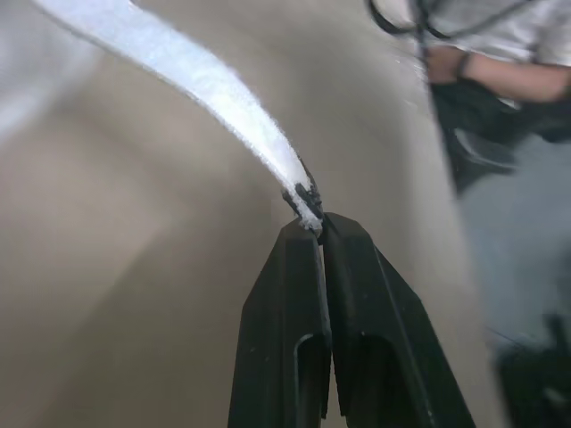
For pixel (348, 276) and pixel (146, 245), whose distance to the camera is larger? pixel (146, 245)
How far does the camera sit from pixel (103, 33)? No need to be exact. 64 millimetres
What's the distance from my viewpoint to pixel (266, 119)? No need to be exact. 78 millimetres
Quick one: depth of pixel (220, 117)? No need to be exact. 71 millimetres
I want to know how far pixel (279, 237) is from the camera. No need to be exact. 81 millimetres
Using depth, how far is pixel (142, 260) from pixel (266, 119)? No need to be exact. 48 millimetres
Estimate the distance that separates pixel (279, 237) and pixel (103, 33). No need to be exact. 53 millimetres
